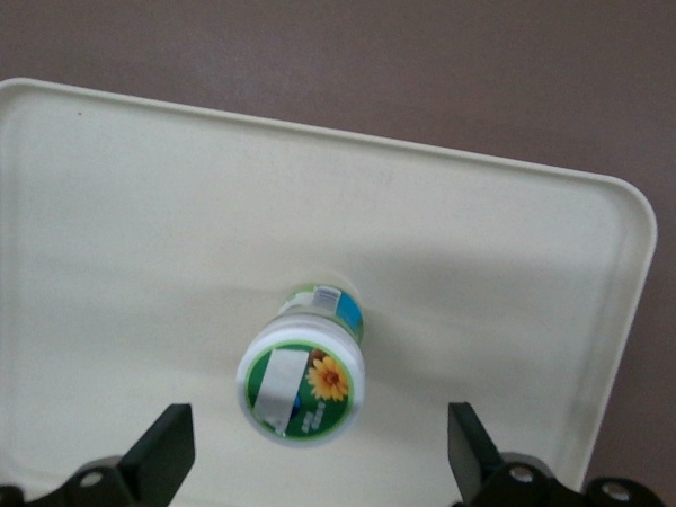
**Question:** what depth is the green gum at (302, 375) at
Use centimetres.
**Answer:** I'd say 17.7 centimetres.

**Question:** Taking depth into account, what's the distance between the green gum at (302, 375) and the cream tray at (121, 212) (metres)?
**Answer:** Close to 0.158 metres.

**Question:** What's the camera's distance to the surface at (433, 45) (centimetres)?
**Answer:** Maybe 23.4 centimetres.

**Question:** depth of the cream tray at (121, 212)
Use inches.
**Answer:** I'd say 10.2 inches.

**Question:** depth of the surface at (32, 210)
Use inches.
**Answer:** Close to 10.3 inches.

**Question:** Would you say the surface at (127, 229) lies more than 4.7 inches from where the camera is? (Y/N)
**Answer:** Y

